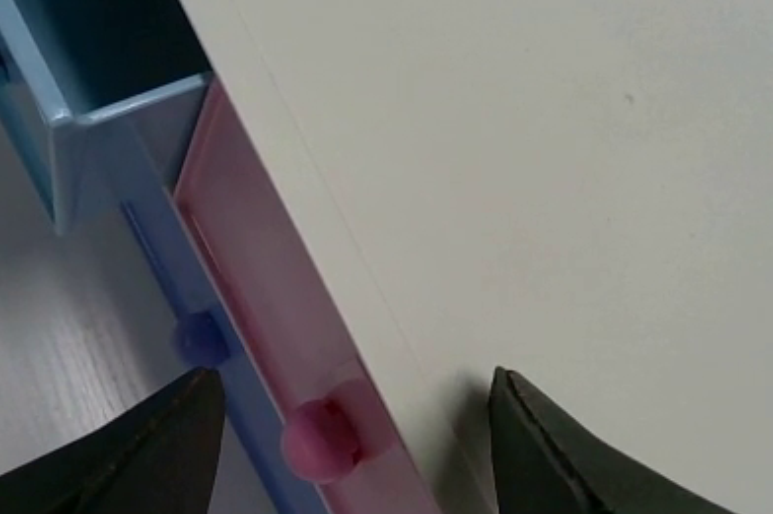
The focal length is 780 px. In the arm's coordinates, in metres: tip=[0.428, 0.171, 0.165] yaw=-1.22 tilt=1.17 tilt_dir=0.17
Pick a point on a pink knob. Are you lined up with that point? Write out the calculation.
Pink knob: pixel (322, 432)
Where the gripper would land if lowered straight down: (354, 389)
Error right in the image ≈ 0.002 m
Error up in the image ≈ -0.007 m
Image right, in the arm's axes = (cos(yaw), sin(yaw)) = (cos(-1.22), sin(-1.22)) = (0.344, -0.939)
Image up, in the arm's axes = (-sin(yaw), cos(yaw)) = (0.939, 0.344)
Move = error right × image right + error up × image up = 0.002 × (0.344, -0.939) + (-0.007) × (0.939, 0.344) = (-0.006, -0.004) m
New position = tip + move = (0.428, 0.171) + (-0.006, -0.004) = (0.422, 0.167) m
Distance to move = √((-0.006)² + (-0.004)²) = 0.007 m
Lined up (within 0.02 m)? 0.007 < 0.02, so yes
